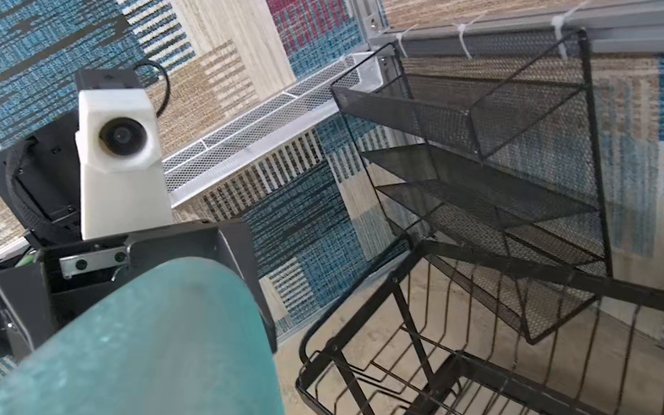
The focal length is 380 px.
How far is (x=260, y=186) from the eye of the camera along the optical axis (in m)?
0.725

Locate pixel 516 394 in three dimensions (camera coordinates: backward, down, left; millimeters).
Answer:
(-479, 216, -222)

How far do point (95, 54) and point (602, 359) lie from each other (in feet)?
2.649

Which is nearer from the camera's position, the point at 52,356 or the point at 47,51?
the point at 52,356

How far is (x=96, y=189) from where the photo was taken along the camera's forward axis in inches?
7.22

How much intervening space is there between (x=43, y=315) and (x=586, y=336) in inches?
24.58

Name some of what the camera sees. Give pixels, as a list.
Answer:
- black mesh shelf (484, 172)

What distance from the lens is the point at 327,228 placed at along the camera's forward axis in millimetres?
811

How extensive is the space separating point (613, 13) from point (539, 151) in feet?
0.768

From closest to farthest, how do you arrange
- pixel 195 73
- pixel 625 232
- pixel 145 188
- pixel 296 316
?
pixel 145 188, pixel 625 232, pixel 195 73, pixel 296 316

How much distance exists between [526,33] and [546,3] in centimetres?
6.4

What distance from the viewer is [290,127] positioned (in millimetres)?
633

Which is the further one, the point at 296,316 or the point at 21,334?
the point at 296,316

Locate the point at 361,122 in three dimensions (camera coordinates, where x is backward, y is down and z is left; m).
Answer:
(-0.778, -0.152, -0.052)

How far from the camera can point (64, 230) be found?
0.256 m

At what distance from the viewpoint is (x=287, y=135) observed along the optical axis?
618 millimetres

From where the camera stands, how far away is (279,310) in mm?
818

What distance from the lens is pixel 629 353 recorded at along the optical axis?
0.505m
